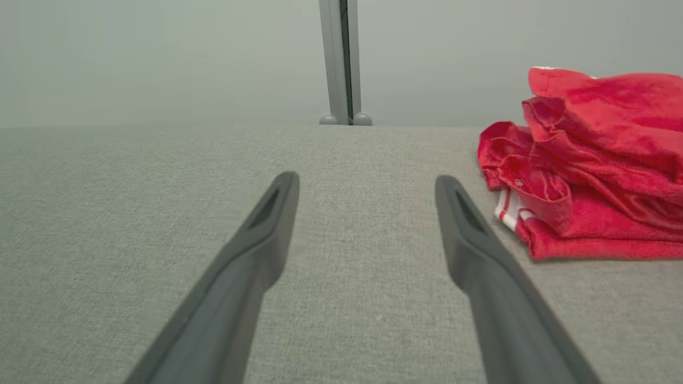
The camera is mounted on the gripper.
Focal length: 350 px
The vector from pixel (70, 40) to the garment at (627, 169) has a length of 95.6 cm.
The vector from pixel (297, 147) to pixel (531, 262) has a length of 24.4 cm.
The vector from pixel (299, 59) to pixel (498, 190) has a length of 49.8 cm.
The vector from pixel (581, 240) to pixel (357, 307) has a length of 15.1 cm.
Depth-wise, of pixel (357, 307) and pixel (70, 40), the nearer is pixel (357, 307).
